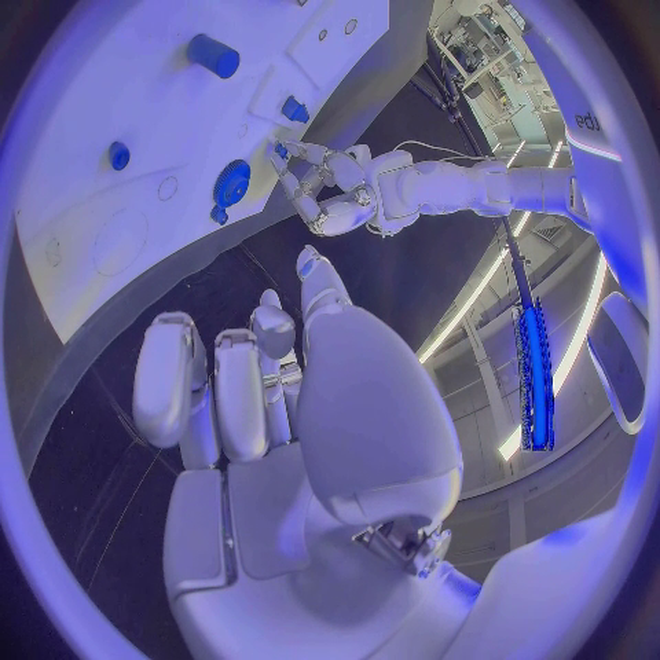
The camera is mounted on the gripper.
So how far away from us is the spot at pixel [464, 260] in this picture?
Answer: 36.3 inches
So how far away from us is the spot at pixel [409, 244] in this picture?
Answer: 36.0 inches
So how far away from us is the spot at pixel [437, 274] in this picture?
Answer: 38.4 inches
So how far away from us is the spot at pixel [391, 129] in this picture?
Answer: 19.6 inches
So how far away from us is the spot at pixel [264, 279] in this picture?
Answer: 39.9 inches
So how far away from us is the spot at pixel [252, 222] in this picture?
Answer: 15.1 inches
